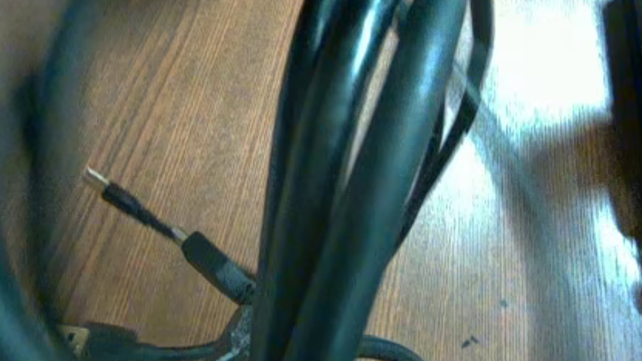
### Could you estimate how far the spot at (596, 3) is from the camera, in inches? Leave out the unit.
15.9

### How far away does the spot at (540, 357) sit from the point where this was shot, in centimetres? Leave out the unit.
28.7

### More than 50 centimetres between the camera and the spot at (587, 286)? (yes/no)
no

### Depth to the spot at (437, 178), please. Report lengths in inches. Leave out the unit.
12.9

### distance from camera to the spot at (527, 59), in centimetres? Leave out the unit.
37.4

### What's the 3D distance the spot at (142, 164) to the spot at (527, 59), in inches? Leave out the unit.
11.1

